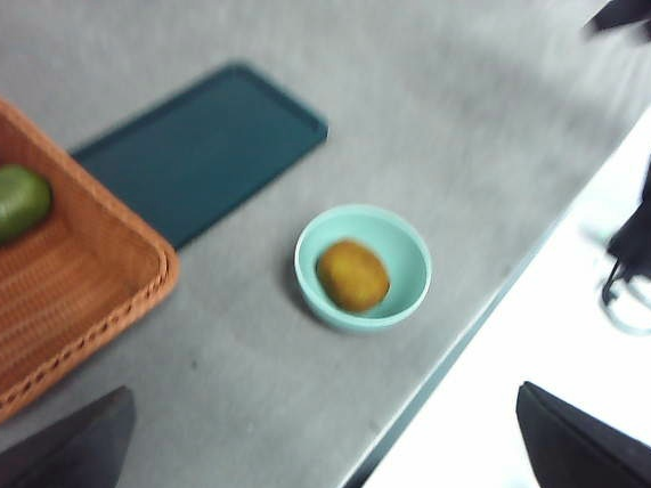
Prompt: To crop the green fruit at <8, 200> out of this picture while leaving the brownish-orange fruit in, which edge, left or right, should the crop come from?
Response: Left

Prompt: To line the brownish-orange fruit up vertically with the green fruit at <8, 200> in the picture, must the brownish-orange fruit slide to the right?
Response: No

